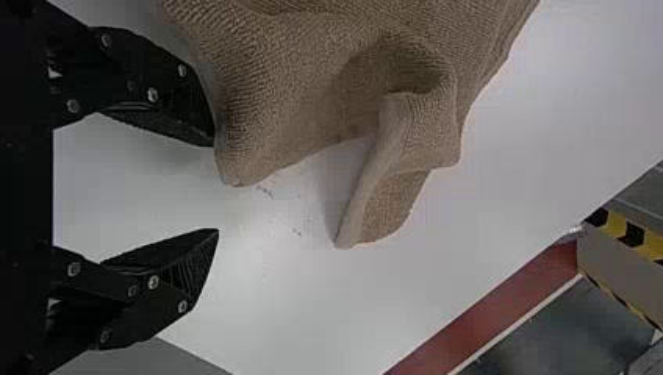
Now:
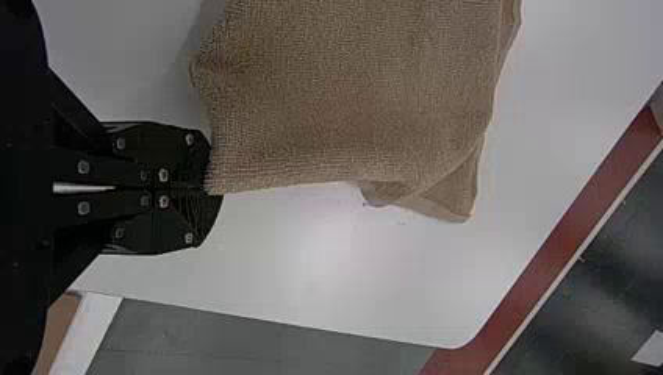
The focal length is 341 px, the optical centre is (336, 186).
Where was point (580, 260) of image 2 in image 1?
[477, 361]
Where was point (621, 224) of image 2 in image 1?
[521, 340]
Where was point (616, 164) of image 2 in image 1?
[535, 283]
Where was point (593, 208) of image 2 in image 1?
[503, 316]
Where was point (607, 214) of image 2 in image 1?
[513, 327]
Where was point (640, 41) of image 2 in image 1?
[601, 150]
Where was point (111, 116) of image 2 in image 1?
out of view
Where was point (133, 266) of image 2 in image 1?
out of view
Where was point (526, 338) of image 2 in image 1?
out of view
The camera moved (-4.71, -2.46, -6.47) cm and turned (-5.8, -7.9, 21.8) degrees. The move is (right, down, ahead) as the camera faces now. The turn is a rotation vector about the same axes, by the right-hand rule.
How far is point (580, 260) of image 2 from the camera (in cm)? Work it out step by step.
Same point in image 1: (477, 361)
Lens distortion: small
Without the rotation = (477, 361) rotated by (5.8, 7.9, -21.8) degrees = (581, 257)
Disparity in y = 257 - 260 = -3 px, too small to triangulate
Estimated depth: about 257.1 cm
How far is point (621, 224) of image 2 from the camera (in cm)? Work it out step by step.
Same point in image 1: (521, 340)
Lens distortion: small
Without the rotation = (521, 340) rotated by (5.8, 7.9, -21.8) degrees = (622, 221)
Disparity in y = 221 - 224 = -3 px, too small to triangulate
Estimated depth: about 263.3 cm
